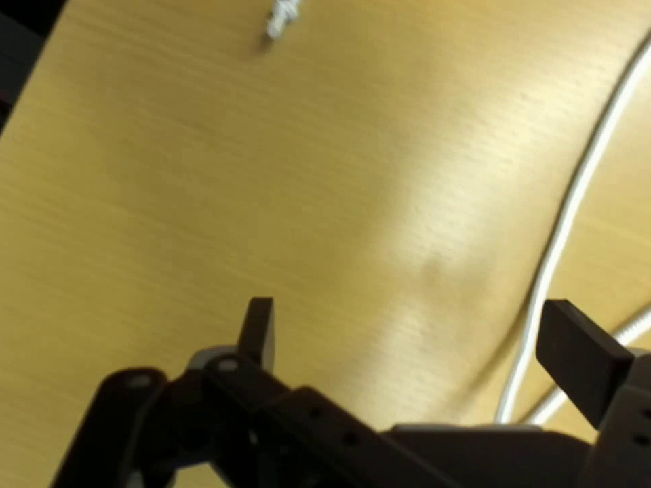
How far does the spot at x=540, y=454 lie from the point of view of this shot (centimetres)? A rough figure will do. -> 9 cm
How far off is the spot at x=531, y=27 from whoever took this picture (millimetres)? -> 246 mm
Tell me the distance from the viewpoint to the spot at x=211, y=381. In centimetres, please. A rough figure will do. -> 11 cm
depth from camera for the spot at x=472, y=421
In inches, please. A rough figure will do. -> 10 in
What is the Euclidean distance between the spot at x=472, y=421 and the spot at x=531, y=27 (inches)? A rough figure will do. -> 8 in
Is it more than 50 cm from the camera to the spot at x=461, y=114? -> No
